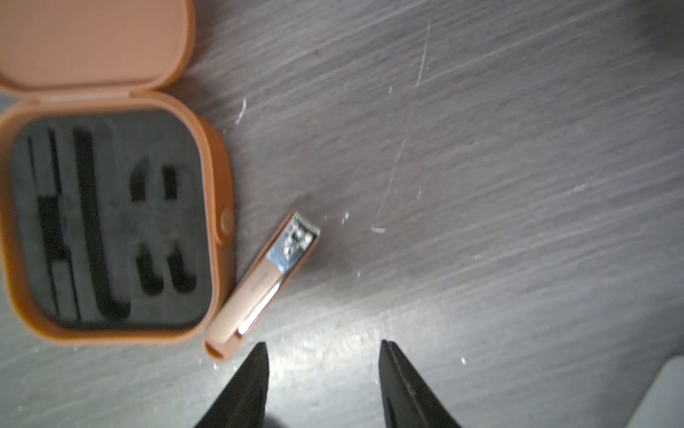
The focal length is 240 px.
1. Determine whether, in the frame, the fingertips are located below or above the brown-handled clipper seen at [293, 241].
Below
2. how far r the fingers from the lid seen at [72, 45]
Roughly 18.7 cm
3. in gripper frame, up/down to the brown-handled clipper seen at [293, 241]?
2.4 cm up
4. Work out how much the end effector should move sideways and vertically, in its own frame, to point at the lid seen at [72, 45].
13.3 cm left and 10.5 cm up
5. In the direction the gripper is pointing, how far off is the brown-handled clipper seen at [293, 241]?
Roughly 3.8 cm
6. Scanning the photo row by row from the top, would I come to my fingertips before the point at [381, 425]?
Yes
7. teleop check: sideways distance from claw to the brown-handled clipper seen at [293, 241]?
2.1 cm left
